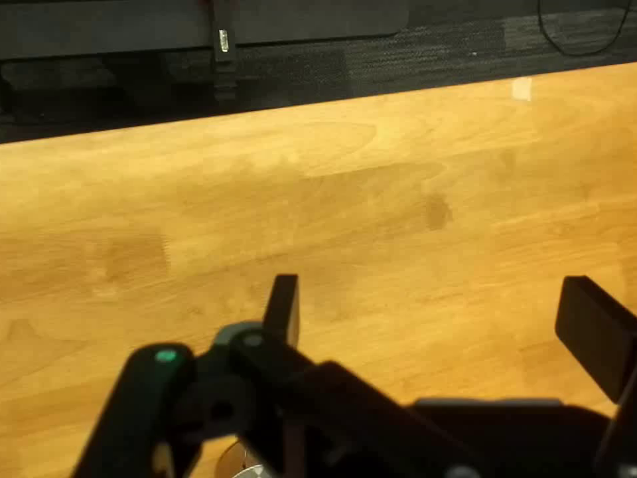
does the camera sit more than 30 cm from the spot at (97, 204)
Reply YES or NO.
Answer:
YES
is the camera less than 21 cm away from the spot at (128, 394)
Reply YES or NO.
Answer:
YES
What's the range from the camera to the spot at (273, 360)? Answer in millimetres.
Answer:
107
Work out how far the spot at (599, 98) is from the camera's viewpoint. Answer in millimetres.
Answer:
541
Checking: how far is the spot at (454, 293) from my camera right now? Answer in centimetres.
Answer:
52.5
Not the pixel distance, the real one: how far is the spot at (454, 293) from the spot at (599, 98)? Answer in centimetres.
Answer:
27.8
